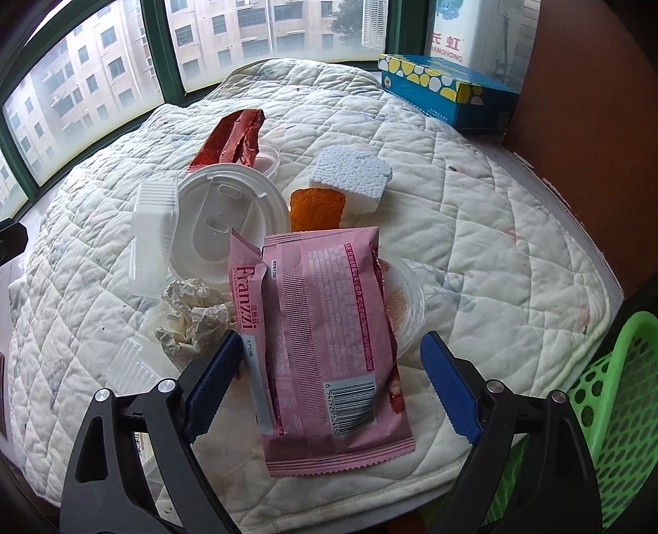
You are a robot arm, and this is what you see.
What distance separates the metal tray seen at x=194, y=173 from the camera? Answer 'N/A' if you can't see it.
N/A
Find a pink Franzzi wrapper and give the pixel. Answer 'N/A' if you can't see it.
x=324, y=328
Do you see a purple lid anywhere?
No
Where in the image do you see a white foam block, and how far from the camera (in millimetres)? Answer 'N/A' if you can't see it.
x=353, y=176, 191 millimetres
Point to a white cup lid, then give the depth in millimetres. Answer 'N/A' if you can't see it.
x=230, y=217, 144 millimetres
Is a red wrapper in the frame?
Yes
